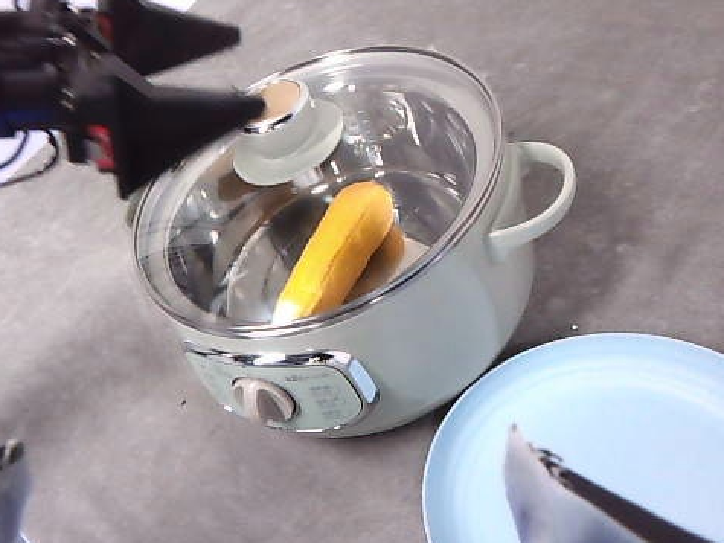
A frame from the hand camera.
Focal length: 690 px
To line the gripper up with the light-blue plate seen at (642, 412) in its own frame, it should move 212 mm right and 115 mm down.
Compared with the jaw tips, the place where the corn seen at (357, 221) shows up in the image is higher.
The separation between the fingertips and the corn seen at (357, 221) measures 340 mm.
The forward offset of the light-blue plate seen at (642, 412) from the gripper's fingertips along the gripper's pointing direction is 234 mm.
